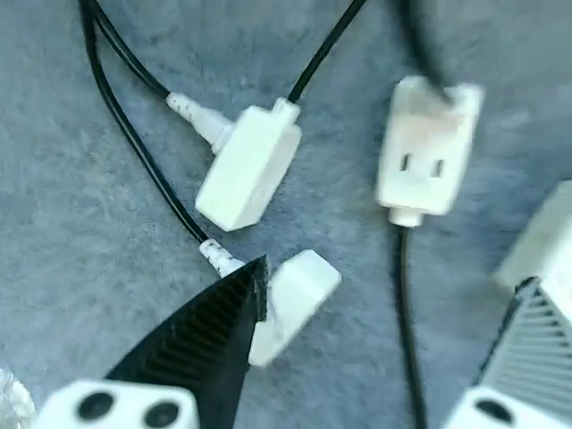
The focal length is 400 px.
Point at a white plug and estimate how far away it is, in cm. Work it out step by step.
Location: (430, 133)
Opposite edges: (410, 227), (438, 97)
Apparent size = √((438 - 410)² + (227 - 97)²) = 133 px
True size ≈ 5.0 cm
Distance from the camera = focal length · true size / apparent size = 400 · 5.0 / 133 = 15.0 cm
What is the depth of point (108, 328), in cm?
21.6
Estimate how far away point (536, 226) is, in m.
0.15
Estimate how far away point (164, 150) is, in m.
0.19
